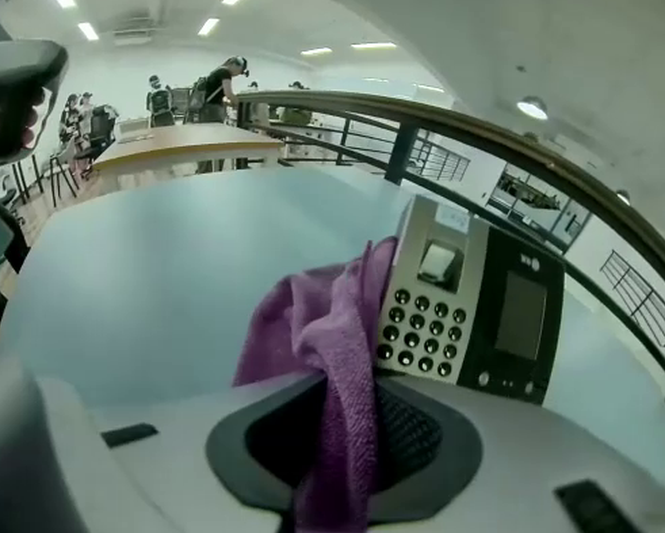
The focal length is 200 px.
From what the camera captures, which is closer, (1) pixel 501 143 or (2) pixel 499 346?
(2) pixel 499 346

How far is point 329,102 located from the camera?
747 millimetres

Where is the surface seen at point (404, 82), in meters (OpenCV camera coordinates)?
(1.566, -4.251, 3.570)

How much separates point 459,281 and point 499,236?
5.3 centimetres

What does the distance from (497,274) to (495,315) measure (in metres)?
0.03

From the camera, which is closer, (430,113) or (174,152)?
(430,113)

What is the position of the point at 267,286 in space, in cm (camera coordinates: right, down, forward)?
(-6.2, 1.9, 18.9)

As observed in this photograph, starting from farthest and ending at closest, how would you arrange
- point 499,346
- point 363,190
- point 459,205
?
point 459,205 → point 363,190 → point 499,346

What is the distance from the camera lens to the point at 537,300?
0.11m

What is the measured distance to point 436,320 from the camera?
109 mm

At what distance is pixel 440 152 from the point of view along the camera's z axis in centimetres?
390.3

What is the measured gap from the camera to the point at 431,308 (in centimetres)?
11.1

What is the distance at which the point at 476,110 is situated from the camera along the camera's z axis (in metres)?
3.16

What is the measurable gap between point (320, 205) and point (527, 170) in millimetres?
535

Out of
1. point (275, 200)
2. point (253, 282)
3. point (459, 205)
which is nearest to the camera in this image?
point (253, 282)

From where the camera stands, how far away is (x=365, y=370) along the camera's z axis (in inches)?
3.44

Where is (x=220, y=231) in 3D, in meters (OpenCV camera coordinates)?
(-0.142, -0.044, 0.240)

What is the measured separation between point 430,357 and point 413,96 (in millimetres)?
5568

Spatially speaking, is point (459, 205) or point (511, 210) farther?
point (511, 210)

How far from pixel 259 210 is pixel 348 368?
0.27m

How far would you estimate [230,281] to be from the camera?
0.18 meters

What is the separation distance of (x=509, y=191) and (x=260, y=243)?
7321 millimetres

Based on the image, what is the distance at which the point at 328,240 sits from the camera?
27.1cm
